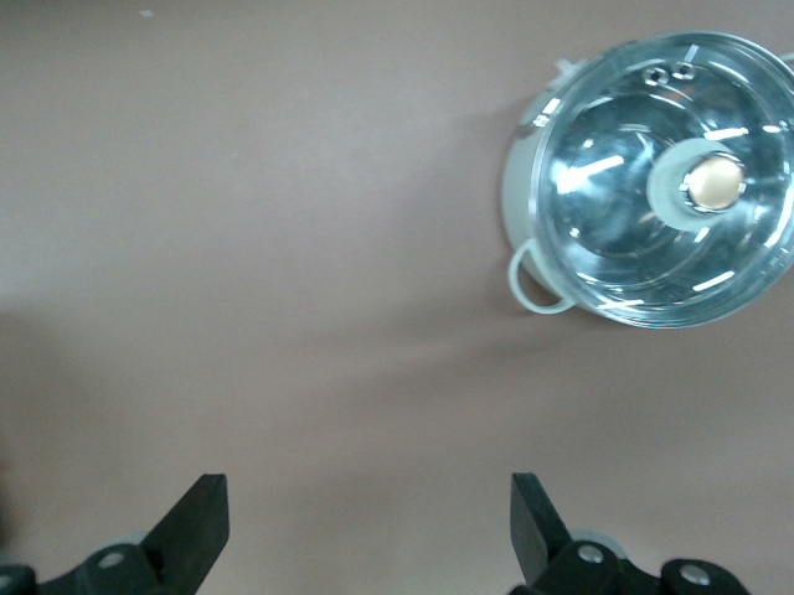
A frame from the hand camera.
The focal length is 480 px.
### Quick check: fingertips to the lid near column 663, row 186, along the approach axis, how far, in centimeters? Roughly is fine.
21

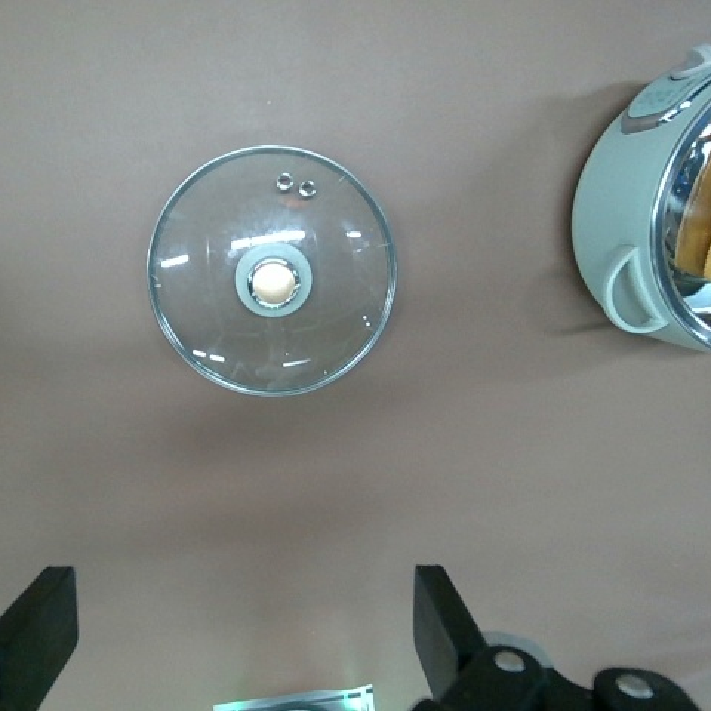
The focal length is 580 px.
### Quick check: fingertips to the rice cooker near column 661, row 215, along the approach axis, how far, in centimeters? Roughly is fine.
28

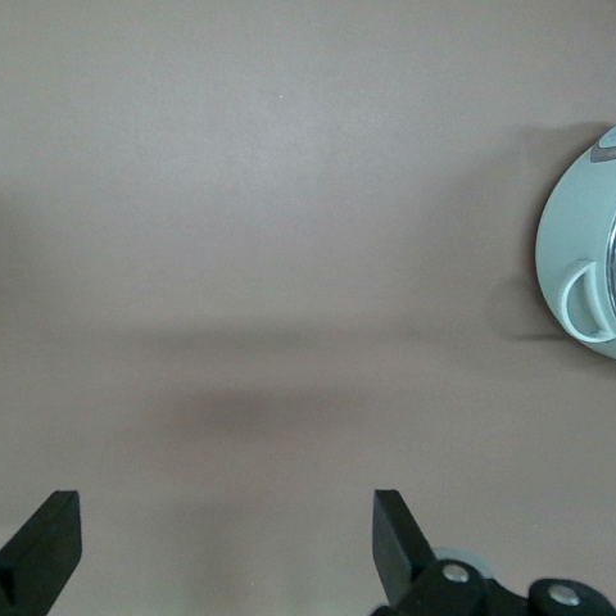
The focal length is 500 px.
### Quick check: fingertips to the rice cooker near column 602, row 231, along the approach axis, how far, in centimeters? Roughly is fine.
26

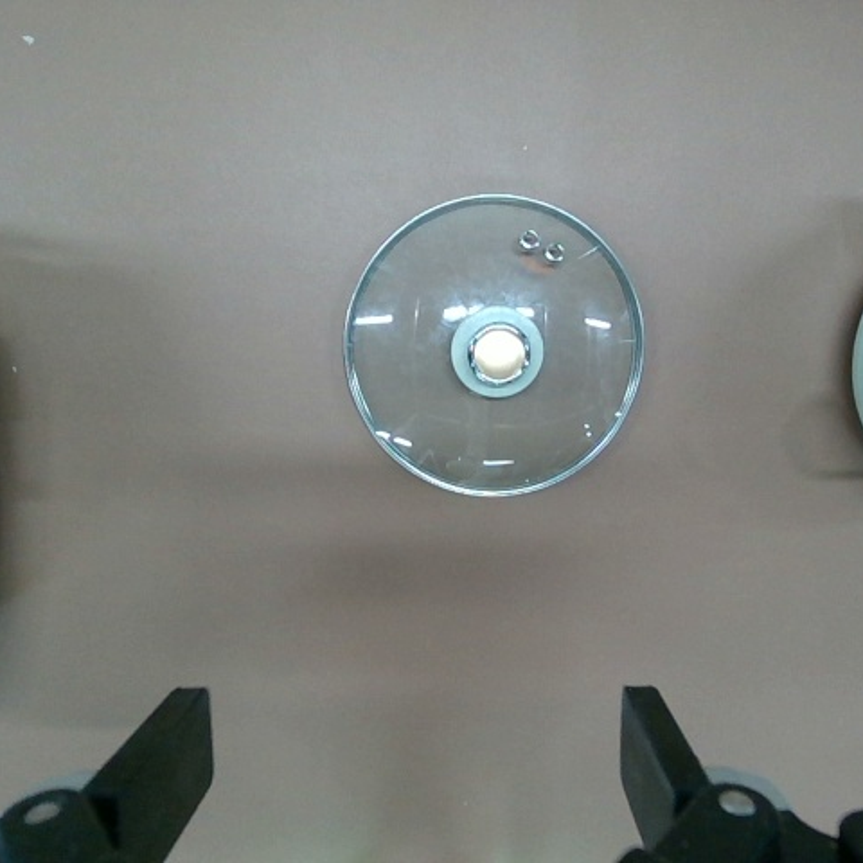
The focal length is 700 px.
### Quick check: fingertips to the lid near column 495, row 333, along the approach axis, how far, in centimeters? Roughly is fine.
36

